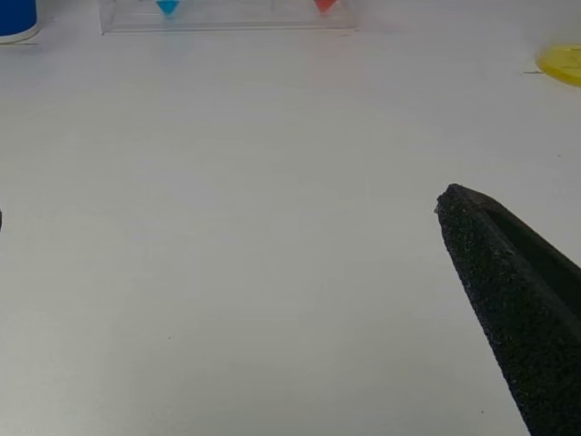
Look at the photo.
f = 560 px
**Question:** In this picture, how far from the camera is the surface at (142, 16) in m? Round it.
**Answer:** About 0.51 m.

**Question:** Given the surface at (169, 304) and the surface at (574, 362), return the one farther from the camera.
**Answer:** The surface at (169, 304).

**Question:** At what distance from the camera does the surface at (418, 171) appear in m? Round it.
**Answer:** About 0.37 m.

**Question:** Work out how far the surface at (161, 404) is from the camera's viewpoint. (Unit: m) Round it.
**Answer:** About 0.23 m.

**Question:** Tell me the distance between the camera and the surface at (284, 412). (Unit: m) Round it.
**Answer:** About 0.23 m.

